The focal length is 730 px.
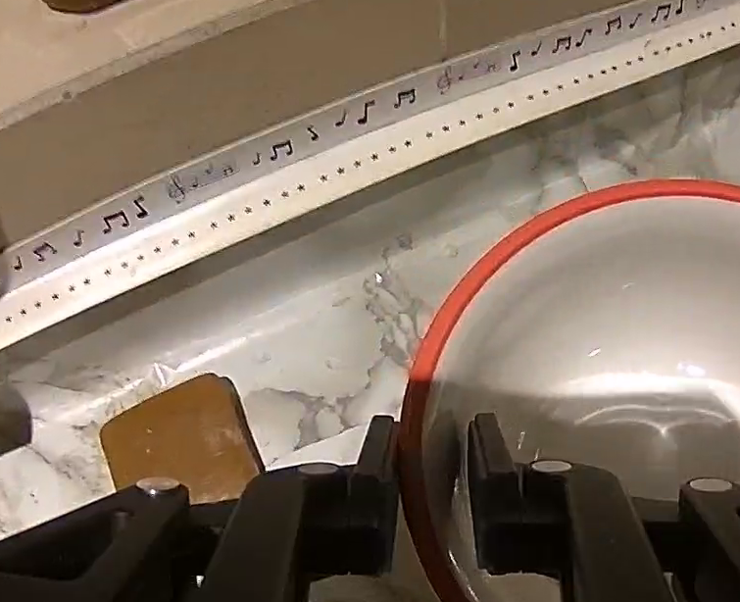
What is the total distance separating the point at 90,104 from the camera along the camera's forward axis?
7.50 inches

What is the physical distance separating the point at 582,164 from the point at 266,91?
0.142 metres

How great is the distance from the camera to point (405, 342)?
0.270 metres

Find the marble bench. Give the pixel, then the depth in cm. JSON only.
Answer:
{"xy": [286, 329], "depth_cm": 27.7}

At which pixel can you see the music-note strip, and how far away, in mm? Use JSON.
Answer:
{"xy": [345, 124], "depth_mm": 237}

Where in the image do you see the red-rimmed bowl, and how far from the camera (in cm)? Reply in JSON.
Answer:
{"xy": [668, 349], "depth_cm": 17.4}

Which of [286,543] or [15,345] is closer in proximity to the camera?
[286,543]

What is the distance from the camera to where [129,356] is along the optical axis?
26.6cm

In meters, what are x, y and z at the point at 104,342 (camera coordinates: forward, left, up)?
(0.256, 0.097, -0.016)

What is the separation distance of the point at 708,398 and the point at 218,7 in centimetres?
16.9

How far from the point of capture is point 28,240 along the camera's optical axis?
0.715 feet

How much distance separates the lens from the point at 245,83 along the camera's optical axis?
0.684 ft

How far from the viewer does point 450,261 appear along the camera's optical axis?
11.16 inches

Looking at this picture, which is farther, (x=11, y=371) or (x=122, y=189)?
(x=11, y=371)

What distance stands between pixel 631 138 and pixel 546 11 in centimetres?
8.4

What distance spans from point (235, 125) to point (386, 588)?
15.4cm

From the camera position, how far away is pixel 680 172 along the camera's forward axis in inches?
11.50

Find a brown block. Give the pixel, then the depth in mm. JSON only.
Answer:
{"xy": [183, 437], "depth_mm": 246}

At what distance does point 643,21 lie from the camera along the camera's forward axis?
25.1cm

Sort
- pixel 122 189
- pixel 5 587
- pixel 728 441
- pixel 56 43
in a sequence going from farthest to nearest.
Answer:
1. pixel 122 189
2. pixel 56 43
3. pixel 728 441
4. pixel 5 587

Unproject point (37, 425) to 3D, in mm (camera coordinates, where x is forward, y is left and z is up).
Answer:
(268, 132, -50)
